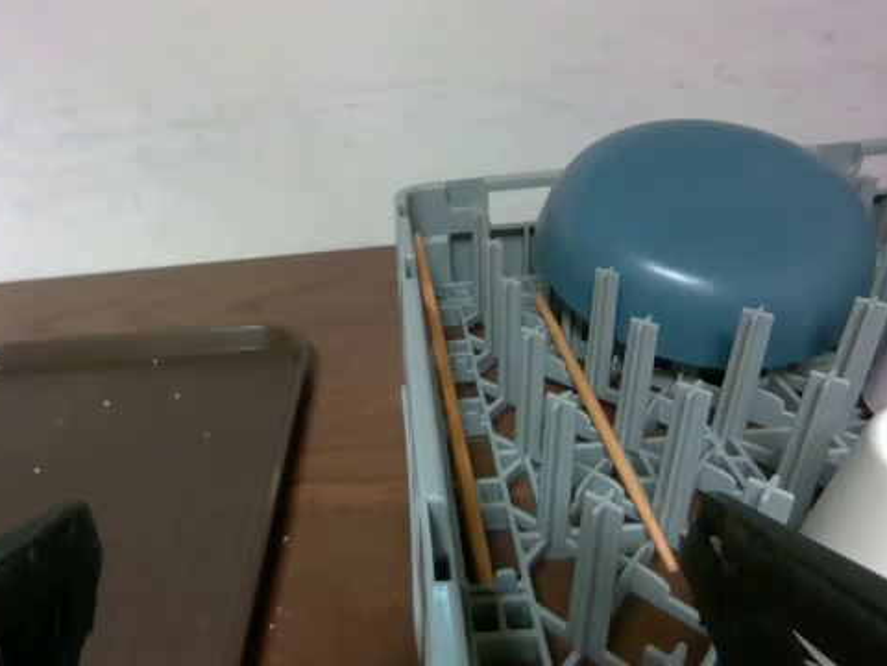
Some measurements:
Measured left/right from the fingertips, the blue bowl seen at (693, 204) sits 18 centimetres right.
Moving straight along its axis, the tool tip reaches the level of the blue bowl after 28 centimetres.
